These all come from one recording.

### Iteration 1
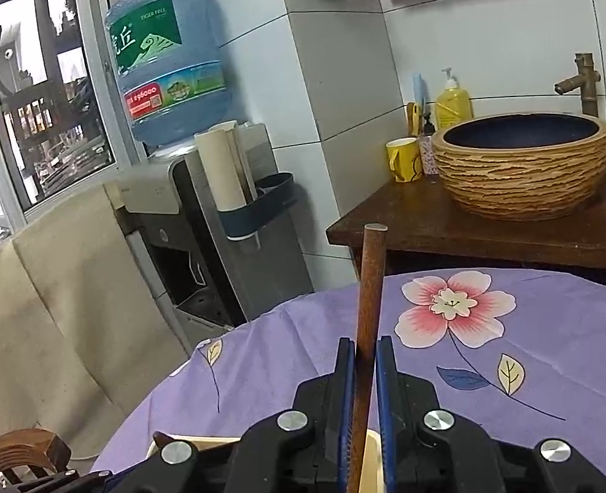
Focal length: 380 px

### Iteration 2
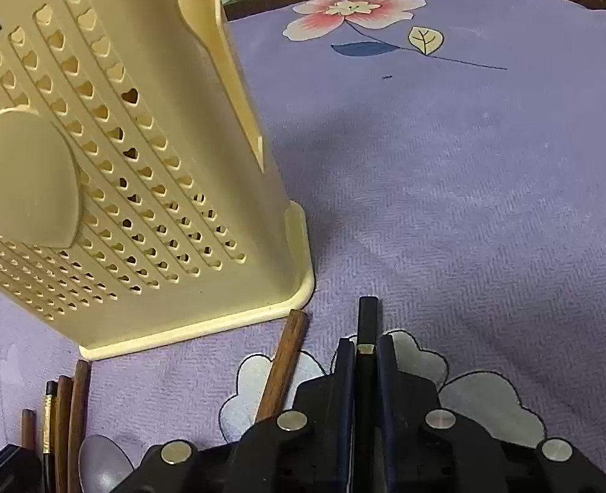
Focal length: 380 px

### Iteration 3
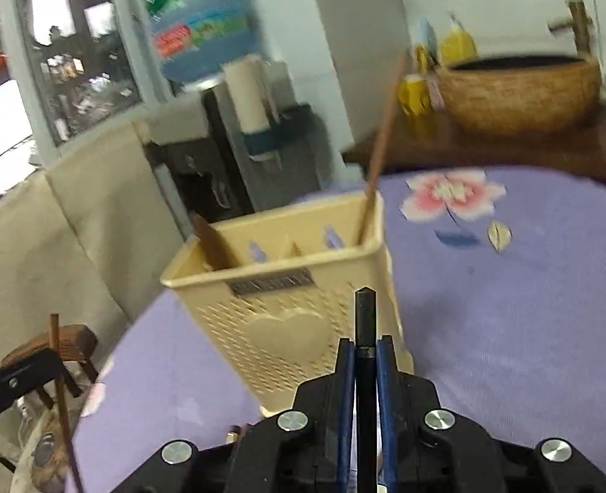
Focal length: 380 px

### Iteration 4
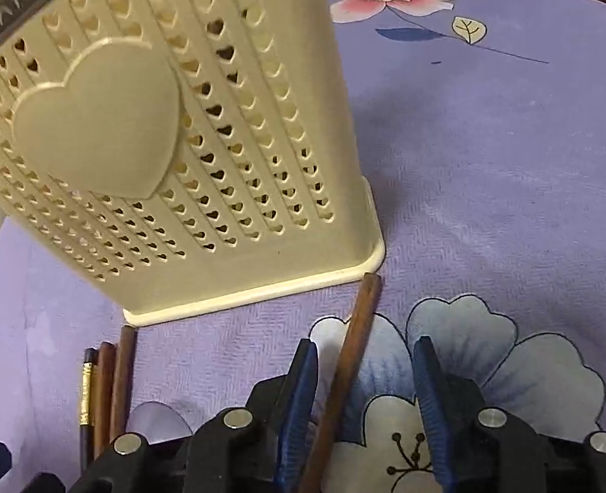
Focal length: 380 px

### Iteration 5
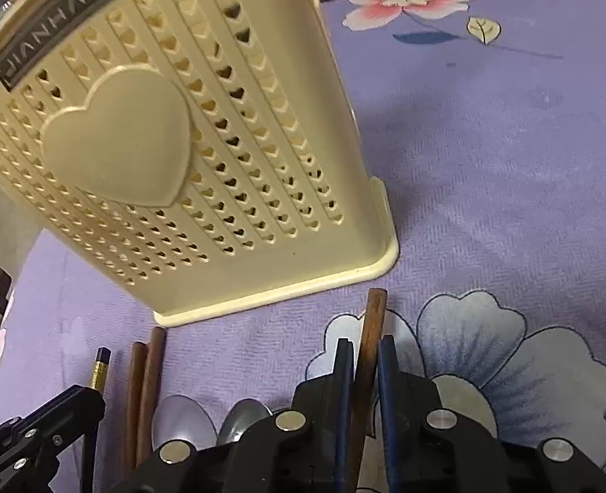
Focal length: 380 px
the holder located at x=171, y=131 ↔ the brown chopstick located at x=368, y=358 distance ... 3.8 inches.
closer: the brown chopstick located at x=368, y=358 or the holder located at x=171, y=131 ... The holder.
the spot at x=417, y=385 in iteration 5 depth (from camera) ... 3.5 inches.
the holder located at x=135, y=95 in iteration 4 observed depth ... 3.3 inches.
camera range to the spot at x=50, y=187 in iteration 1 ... 34.4 inches.
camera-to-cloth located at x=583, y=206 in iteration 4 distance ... 5.3 inches.
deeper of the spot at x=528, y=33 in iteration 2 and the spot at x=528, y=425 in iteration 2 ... The spot at x=528, y=33 in iteration 2.
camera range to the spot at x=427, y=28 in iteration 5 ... 11.4 inches.
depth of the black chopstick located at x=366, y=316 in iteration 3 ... 4.8 inches.
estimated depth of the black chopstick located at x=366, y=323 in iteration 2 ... 5.1 inches.
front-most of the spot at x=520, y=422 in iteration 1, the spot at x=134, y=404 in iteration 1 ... The spot at x=520, y=422 in iteration 1.
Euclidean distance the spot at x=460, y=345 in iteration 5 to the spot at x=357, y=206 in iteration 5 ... 2.5 inches.
